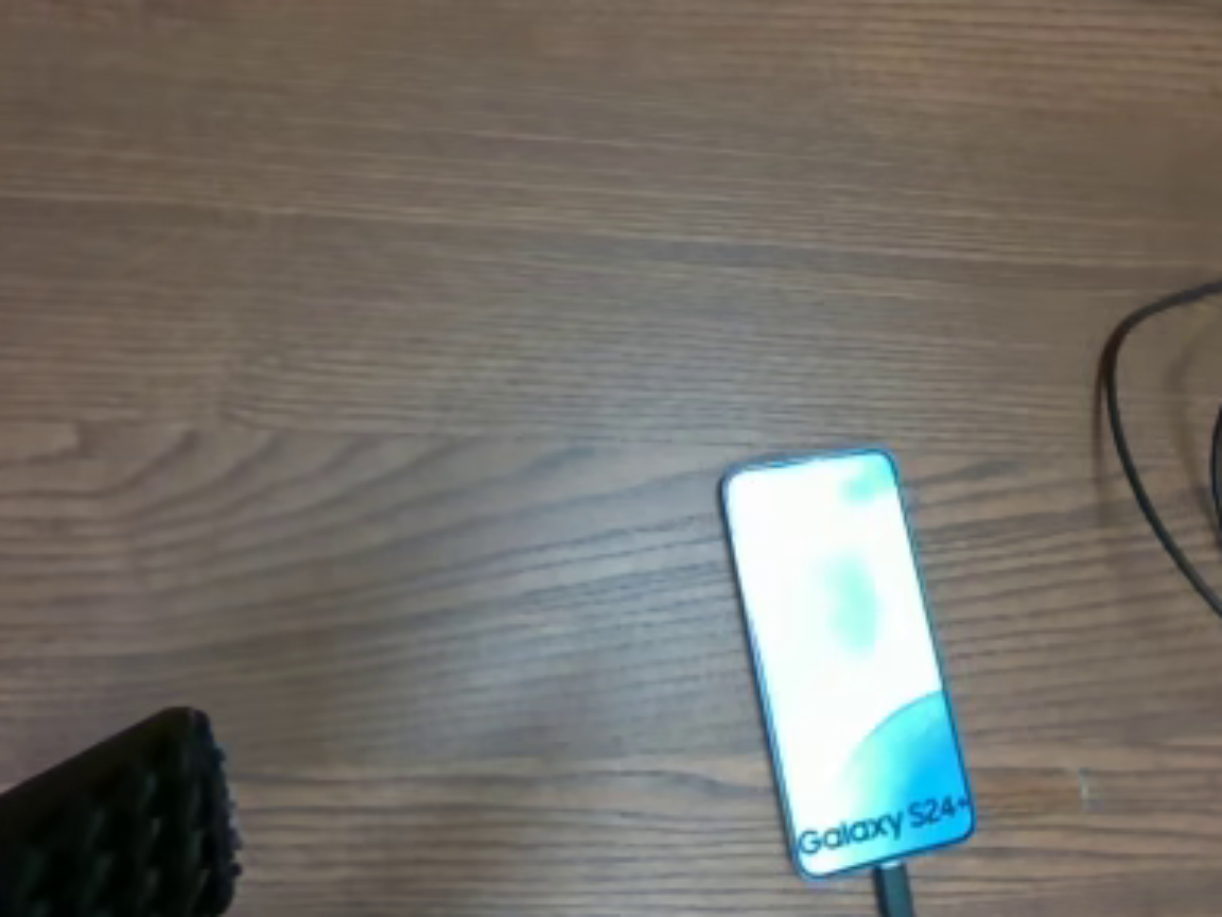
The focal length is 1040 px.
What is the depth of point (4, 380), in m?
0.369
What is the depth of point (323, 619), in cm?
37.3
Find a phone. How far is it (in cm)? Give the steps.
Position in the image: (844, 657)
Edge pixels: (800, 459), (889, 860)
Apparent span = √((889 - 800)² + (860 - 459)²) = 411 px
True span ≈ 15.6 cm
Depth = focal length × true span / apparent span = 1040 × 15.6 / 411 = 39.5 cm
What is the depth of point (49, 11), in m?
0.408
